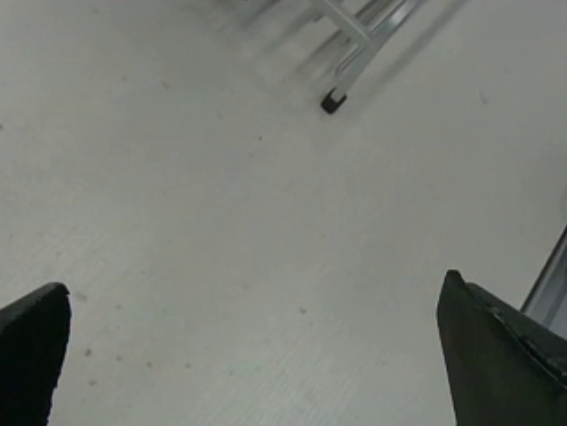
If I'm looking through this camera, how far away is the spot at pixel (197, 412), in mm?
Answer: About 370 mm.
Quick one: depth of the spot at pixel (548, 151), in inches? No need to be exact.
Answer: About 21 in.
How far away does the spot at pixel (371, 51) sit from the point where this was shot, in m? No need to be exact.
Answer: About 0.42 m.
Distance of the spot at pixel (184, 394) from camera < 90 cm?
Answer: Yes.
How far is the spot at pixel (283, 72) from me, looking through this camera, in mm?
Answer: About 476 mm.
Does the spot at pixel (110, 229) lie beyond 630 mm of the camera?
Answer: No.
